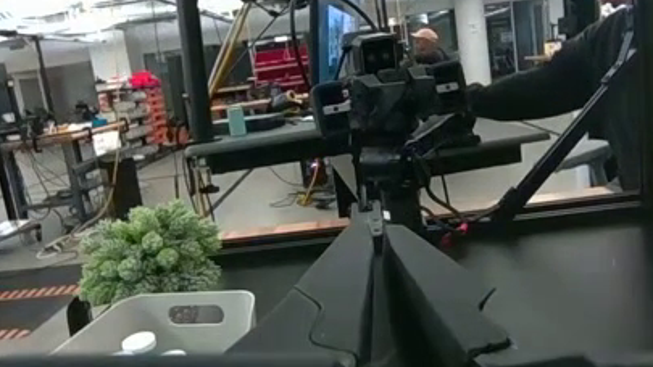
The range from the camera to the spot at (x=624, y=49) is 67.8 cm.
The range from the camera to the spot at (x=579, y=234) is 56.3 cm.
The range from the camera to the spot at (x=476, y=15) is 379.4 cm.
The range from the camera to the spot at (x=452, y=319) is 6.7 cm.
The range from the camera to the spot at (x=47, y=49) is 396.4 cm.
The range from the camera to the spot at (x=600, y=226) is 58.6 cm.
